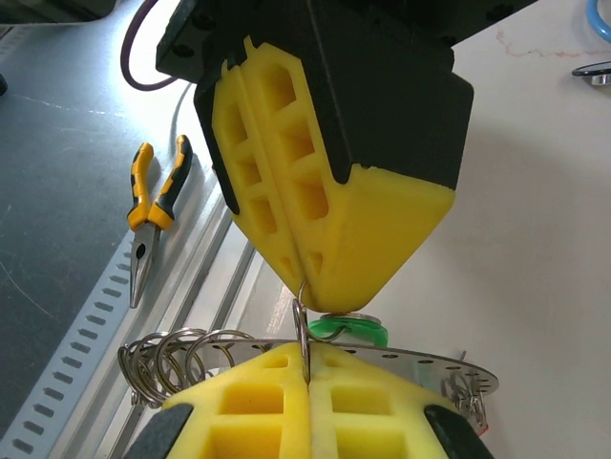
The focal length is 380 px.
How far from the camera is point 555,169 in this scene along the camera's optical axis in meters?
0.28

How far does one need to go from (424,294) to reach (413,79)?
0.19 meters

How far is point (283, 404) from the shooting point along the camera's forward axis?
0.07 meters

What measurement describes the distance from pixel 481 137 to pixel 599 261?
124mm

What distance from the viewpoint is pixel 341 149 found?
0.235 feet

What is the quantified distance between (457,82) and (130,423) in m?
0.27

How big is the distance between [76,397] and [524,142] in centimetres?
38.0

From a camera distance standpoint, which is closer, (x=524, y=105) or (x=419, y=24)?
(x=419, y=24)

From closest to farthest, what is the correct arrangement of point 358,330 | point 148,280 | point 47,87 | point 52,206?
point 358,330
point 148,280
point 52,206
point 47,87

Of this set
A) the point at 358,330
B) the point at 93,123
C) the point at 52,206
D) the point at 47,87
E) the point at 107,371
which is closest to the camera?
the point at 358,330

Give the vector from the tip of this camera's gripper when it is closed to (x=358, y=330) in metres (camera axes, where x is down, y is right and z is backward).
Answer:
(-0.006, 0.014, -0.009)

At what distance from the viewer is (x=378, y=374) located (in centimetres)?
7.4

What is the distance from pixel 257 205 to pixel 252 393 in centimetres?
4.8

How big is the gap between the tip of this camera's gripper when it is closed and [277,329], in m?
0.17

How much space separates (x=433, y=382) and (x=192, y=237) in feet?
0.75

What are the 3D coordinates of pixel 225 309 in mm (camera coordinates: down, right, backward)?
(57, -56, -269)

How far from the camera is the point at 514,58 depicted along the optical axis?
0.34 metres

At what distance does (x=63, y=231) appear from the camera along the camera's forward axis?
330mm

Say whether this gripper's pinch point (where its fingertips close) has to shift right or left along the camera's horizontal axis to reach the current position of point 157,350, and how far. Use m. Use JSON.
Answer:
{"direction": "left", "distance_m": 0.042}

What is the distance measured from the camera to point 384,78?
3.05 inches

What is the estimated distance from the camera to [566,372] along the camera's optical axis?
21.3cm

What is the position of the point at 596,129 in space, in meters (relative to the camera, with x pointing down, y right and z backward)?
(-0.078, 0.228, -0.290)

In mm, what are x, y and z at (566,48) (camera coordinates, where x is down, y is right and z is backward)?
(-164, 238, -336)

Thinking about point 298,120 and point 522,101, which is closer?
point 298,120

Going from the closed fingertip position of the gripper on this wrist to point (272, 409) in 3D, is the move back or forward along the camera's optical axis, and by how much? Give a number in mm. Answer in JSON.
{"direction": "back", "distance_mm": 23}

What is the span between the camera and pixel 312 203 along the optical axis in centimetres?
8.6
